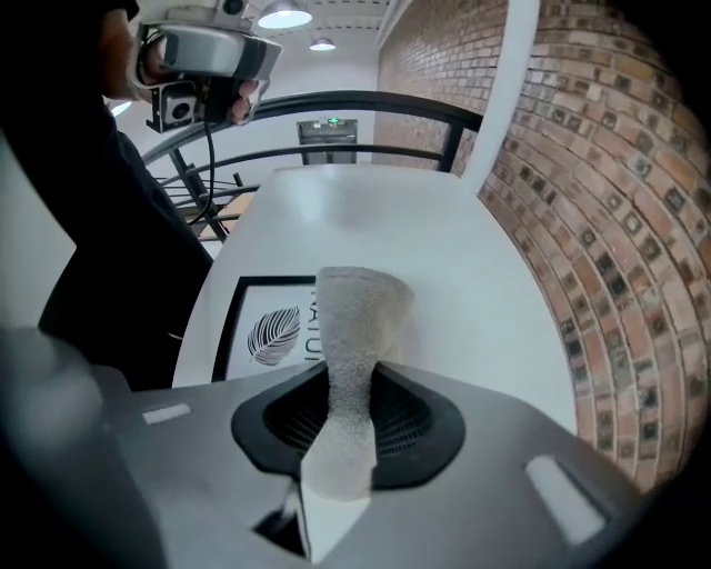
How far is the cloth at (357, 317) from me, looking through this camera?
0.106 m

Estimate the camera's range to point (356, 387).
0.095 m

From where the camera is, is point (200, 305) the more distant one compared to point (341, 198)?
No

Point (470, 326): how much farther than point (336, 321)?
0.084 m

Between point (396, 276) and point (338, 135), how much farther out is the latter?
3.243 m

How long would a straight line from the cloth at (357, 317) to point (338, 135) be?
5.037 m

